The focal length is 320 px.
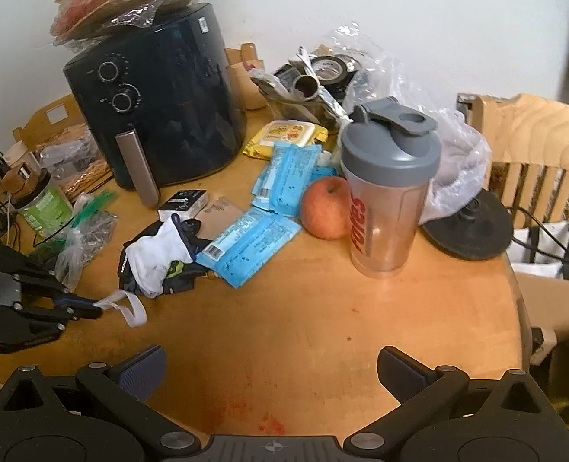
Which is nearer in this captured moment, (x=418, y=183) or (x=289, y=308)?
(x=418, y=183)

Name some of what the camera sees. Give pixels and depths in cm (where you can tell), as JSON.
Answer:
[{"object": "round wooden tabletop", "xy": [321, 316], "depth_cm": 33.6}, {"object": "red-orange apple", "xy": [325, 208], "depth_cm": 37.1}, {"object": "band", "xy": [128, 307]}]

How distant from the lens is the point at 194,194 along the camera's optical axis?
0.457 metres

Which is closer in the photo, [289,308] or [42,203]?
[289,308]

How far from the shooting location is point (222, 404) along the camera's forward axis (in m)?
0.283

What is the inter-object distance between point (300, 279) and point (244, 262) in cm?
6.7

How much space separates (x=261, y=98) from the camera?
661 millimetres

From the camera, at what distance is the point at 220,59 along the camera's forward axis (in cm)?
46.2

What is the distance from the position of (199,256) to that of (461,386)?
0.345 meters

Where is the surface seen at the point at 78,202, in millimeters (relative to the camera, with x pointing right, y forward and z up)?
(-386, 522, 65)

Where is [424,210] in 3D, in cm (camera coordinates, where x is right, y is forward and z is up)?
(15.0, 32.6, 2.5)

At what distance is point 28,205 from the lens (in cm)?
43.3

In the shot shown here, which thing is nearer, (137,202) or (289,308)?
(289,308)

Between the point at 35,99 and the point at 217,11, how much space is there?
60.0 cm

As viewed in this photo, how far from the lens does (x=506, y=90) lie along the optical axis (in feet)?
2.297

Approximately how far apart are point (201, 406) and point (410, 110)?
333mm

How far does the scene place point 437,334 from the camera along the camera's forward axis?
30.1 centimetres

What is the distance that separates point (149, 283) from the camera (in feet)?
1.160
